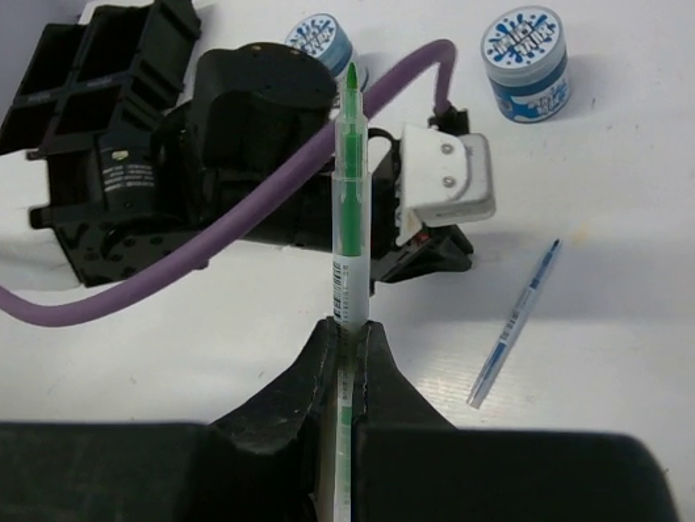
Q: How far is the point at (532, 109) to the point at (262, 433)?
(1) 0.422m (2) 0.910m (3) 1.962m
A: 1
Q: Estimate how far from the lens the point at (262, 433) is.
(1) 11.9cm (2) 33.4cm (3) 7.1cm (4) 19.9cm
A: 3
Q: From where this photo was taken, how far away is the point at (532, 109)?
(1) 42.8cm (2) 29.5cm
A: 1
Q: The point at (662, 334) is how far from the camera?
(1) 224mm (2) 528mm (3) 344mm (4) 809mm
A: 3
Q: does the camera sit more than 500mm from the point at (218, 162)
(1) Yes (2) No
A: 2
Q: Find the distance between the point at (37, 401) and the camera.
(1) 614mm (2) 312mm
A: 1
